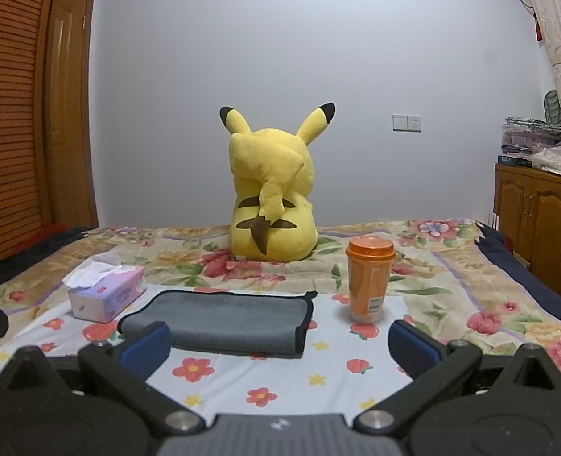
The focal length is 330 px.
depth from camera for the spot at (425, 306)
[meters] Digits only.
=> 0.60
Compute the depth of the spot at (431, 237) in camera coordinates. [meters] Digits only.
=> 1.02
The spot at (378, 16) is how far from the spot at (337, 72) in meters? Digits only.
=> 0.46
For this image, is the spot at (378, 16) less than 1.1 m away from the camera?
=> No
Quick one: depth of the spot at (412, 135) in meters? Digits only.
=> 1.76
